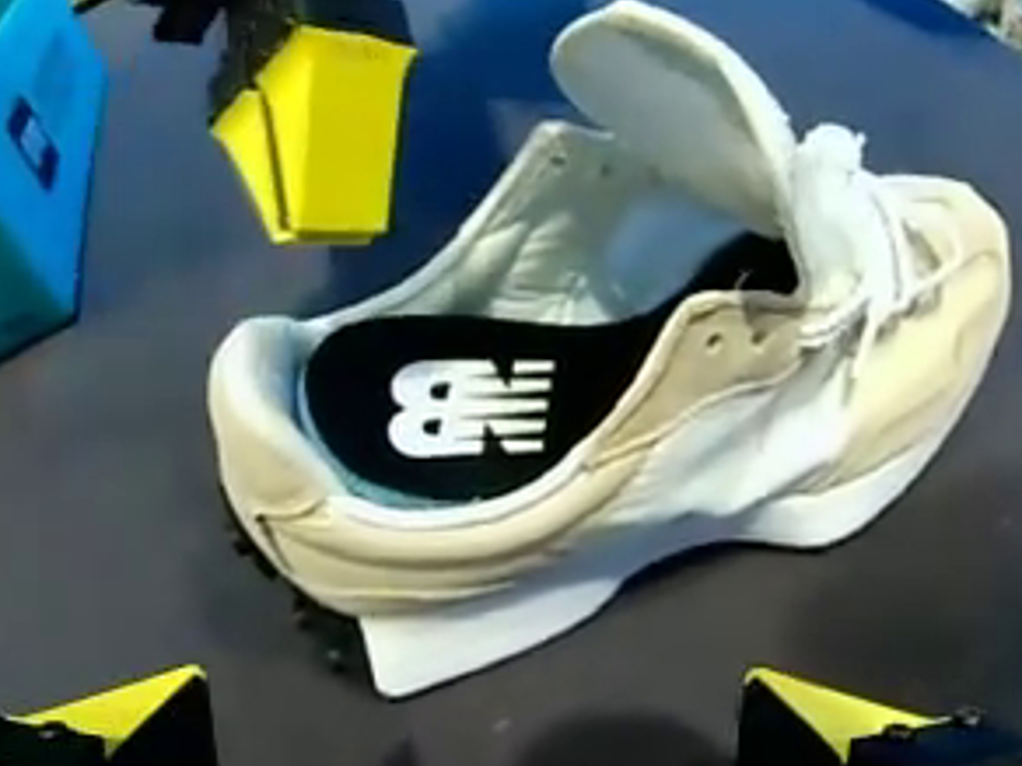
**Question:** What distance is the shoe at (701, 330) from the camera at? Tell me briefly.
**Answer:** The distance from the camera to the shoe at (701, 330) is 0.150 meters.

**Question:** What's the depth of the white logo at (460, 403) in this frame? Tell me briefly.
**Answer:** Looking through the camera, the white logo at (460, 403) is about 0.194 meters away.

